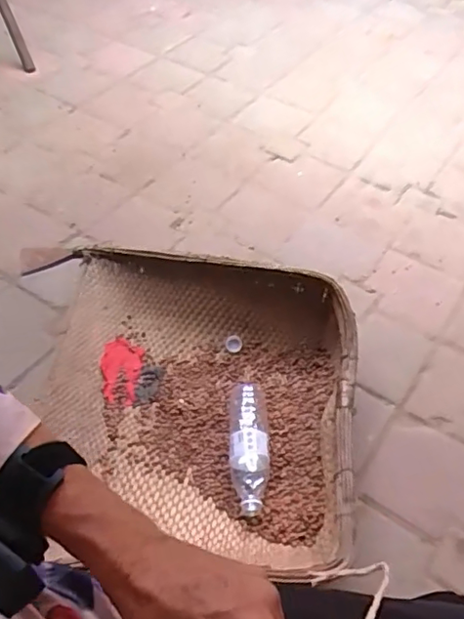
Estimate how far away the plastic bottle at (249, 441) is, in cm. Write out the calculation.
Opposite edges: (249, 382), (249, 517)
Real size ≈ 22.5 cm
Apparent size = 517 - 382 = 135 px
Focal length ≈ 570 px
Depth = focal length × real size / apparent size = 570 × 22.5 / 135 = 95.0 cm
